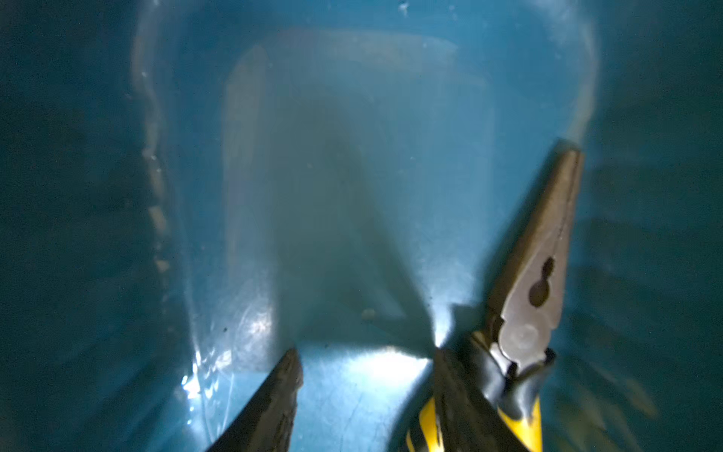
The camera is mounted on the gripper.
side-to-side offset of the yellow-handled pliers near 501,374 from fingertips Right 0.055 metres.
